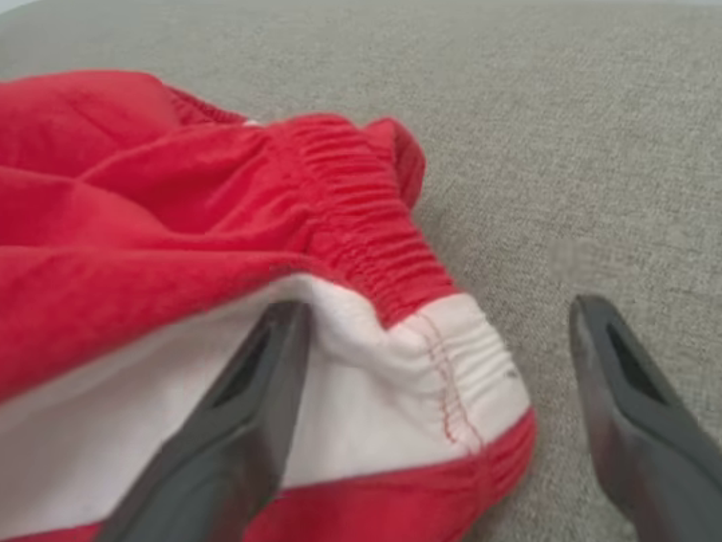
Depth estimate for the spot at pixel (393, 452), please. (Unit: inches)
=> 4.4 in.
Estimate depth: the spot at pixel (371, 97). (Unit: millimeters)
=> 238 mm.
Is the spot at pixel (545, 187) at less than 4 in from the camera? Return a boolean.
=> False
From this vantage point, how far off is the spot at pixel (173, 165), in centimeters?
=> 14.3 cm.
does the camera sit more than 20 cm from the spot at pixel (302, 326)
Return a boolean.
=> False
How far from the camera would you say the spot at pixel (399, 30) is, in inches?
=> 11.2 in.
